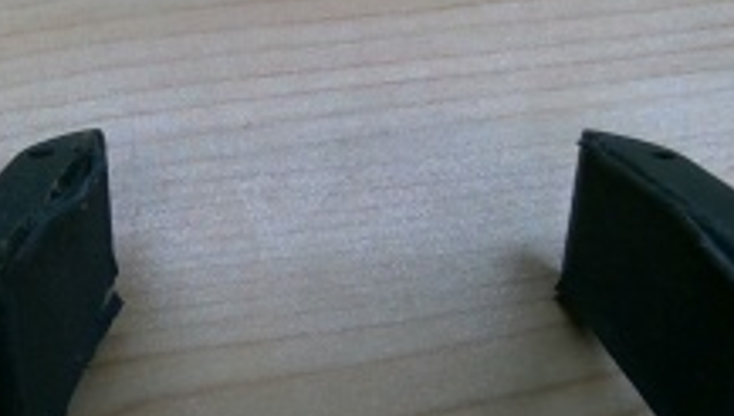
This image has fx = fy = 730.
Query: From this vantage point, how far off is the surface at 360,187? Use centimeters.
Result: 11.6 cm
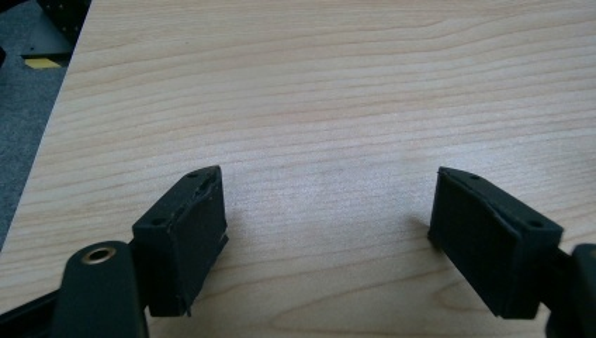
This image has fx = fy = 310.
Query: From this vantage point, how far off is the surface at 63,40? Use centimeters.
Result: 95.9 cm
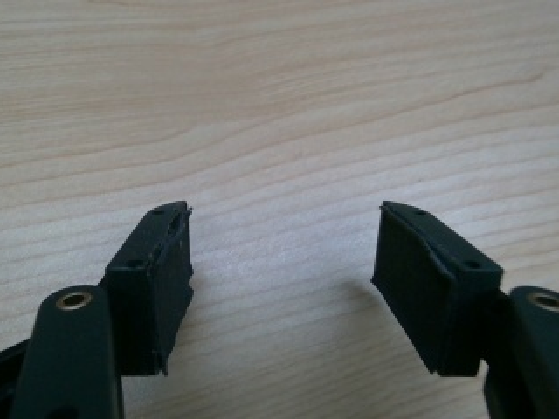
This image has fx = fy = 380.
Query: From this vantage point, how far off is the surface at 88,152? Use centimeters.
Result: 12.8 cm
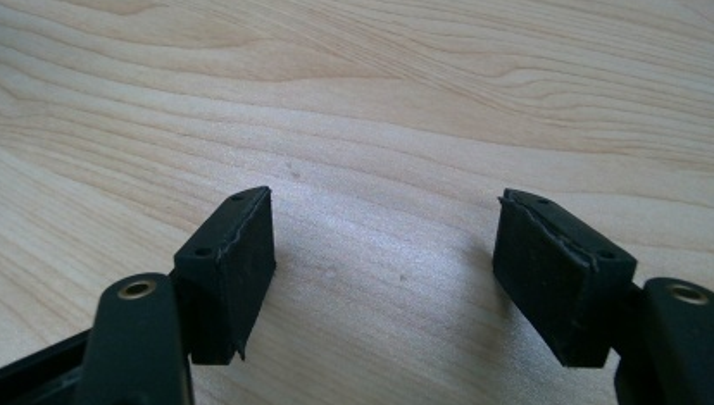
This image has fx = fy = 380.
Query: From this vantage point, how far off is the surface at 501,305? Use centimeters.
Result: 9.9 cm
